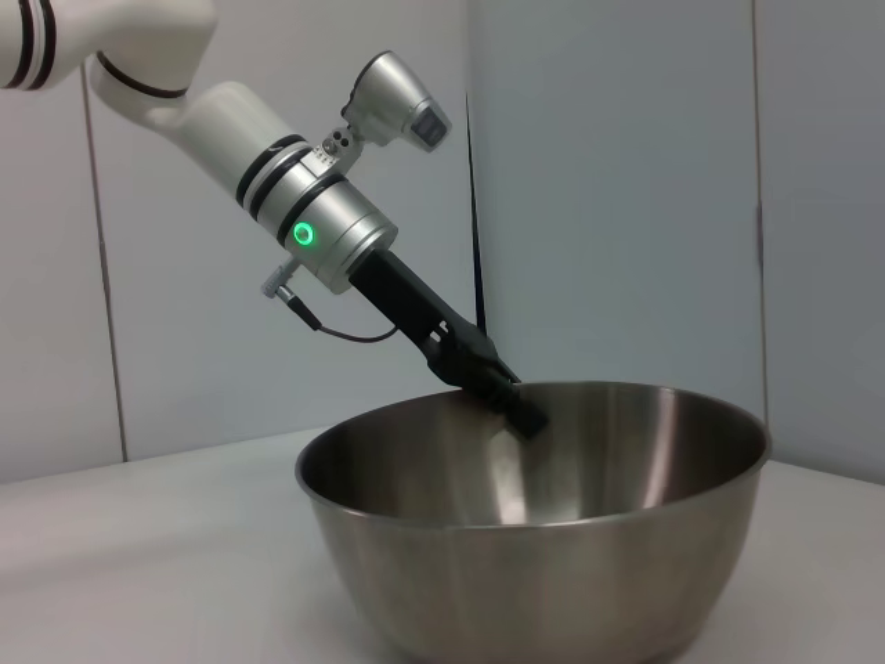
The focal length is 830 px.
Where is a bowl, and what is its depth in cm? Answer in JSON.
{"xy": [585, 542], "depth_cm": 32.5}
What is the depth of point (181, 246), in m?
0.835
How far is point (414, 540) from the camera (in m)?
0.339
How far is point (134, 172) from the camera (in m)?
0.806
